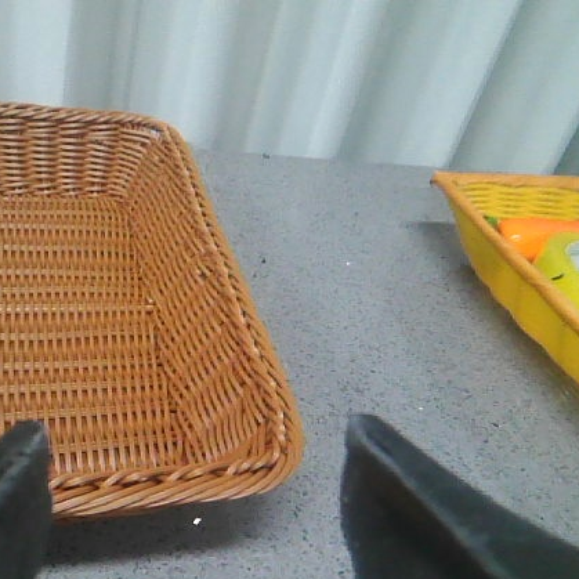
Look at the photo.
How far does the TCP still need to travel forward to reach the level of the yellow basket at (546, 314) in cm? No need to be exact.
31 centimeters
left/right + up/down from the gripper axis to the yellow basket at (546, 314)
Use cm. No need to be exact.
23 centimeters right; 9 centimeters down
